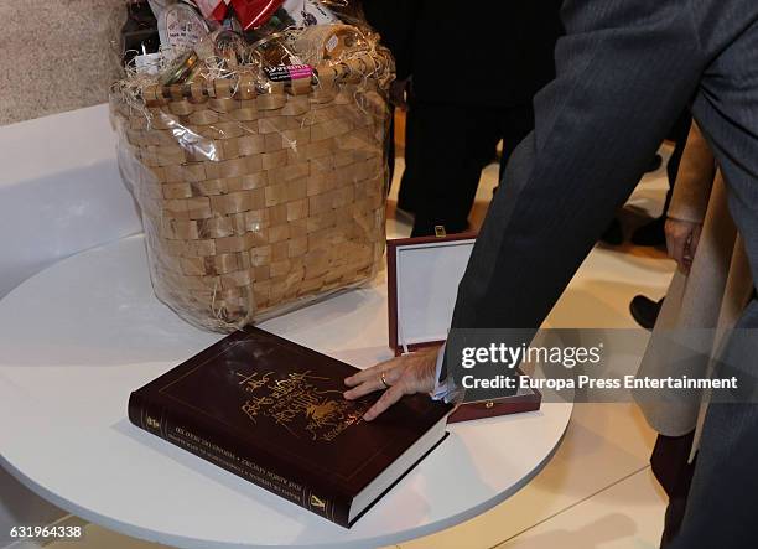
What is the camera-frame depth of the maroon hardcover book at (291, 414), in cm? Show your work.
Edges: (162, 373), (409, 471)
Physical size across the view: about 27.2 cm
Size in the image = sqrt((409 - 162)^2 + (471 - 373)^2) = 266 px
Focal length: about 900 px
Distance = focal length * physical size / size in the image = 900 * 27.2 / 266 = 92.0 cm
